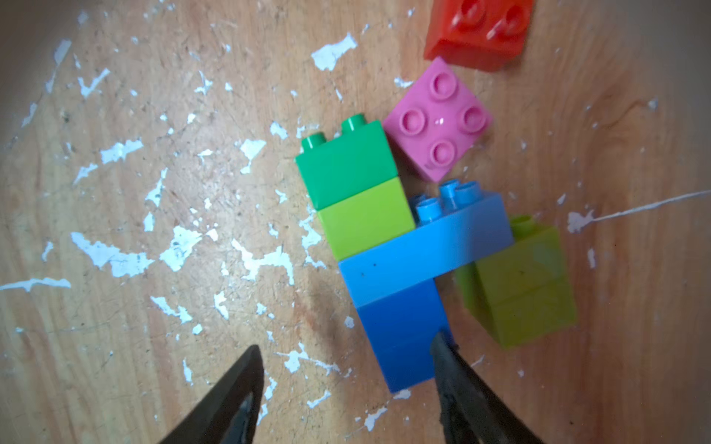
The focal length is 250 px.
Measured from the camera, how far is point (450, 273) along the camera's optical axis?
4.99 inches

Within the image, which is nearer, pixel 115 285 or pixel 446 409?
pixel 446 409

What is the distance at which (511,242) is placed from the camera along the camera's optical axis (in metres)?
0.093

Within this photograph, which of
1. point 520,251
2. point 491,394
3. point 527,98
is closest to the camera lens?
point 491,394

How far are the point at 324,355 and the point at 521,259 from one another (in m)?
0.102

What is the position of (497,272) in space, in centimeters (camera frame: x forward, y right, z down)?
(9.5, 5.7, 2.0)

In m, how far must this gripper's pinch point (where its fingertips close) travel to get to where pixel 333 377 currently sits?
0.050

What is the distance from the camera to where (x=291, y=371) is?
0.134 m

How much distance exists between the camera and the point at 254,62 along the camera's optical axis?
0.358 ft

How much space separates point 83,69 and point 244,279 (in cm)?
11.1

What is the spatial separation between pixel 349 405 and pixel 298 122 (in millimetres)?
142

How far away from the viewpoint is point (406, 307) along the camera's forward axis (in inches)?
3.81

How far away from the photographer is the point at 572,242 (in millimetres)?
125

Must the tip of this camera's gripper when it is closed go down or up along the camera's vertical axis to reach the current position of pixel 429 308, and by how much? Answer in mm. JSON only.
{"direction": "up", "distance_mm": 18}

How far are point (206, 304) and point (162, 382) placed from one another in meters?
0.050

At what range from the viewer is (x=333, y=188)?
0.088 m

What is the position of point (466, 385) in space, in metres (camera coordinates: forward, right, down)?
(0.072, 0.034, 0.045)

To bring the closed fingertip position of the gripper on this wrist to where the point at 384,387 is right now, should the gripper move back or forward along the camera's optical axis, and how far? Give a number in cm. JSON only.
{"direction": "forward", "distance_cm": 4.1}

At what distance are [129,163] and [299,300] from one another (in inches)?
3.89

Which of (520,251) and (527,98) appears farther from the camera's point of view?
(527,98)

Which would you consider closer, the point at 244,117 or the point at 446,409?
the point at 446,409

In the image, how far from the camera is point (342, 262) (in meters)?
0.092

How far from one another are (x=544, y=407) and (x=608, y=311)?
6.1cm

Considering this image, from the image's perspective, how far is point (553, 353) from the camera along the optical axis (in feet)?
0.443

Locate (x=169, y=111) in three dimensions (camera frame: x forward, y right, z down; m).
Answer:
(0.112, -0.080, -0.044)

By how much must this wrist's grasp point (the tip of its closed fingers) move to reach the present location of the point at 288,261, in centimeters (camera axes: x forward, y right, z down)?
(2.9, -3.1, -3.0)

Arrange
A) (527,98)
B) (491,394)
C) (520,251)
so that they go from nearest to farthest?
(491,394) < (520,251) < (527,98)
